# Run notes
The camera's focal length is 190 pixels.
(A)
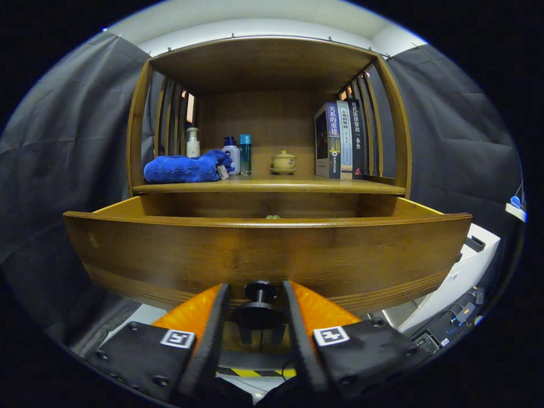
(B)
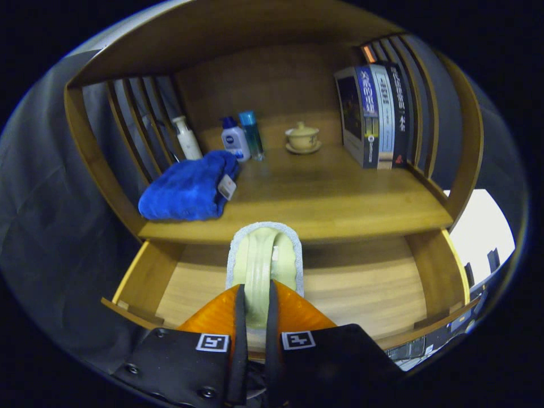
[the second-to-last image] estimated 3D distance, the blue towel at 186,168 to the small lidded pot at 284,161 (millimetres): 314
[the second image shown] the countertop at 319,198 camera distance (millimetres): 285
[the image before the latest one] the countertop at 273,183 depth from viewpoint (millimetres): 303
